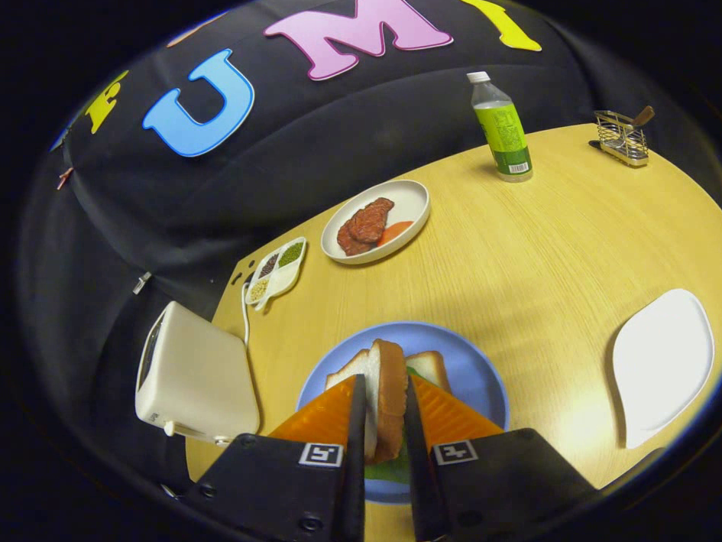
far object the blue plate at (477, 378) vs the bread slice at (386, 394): the blue plate
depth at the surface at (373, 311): 30.7 cm
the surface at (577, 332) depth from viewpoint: 15.4 cm
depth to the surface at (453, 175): 42.5 cm
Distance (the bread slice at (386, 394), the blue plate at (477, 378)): 11.1 cm
